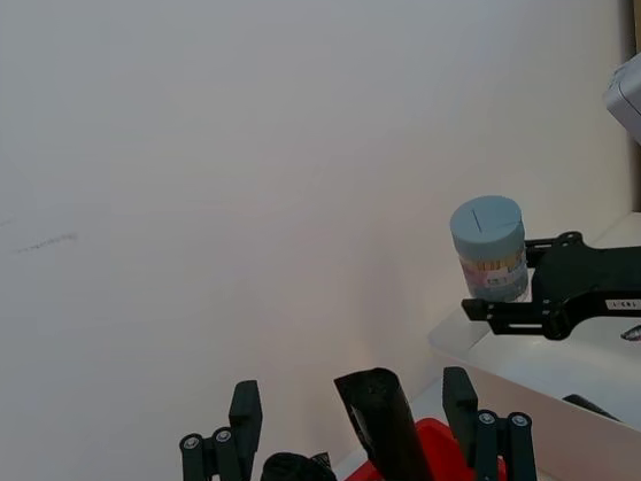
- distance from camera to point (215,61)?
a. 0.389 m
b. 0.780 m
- a. 0.389 m
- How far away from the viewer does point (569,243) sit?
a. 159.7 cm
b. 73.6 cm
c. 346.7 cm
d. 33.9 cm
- d. 33.9 cm
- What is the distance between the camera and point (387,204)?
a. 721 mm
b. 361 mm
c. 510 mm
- c. 510 mm
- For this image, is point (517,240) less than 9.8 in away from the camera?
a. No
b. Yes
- a. No
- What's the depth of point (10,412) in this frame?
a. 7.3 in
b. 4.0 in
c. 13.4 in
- c. 13.4 in
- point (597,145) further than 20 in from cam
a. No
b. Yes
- b. Yes
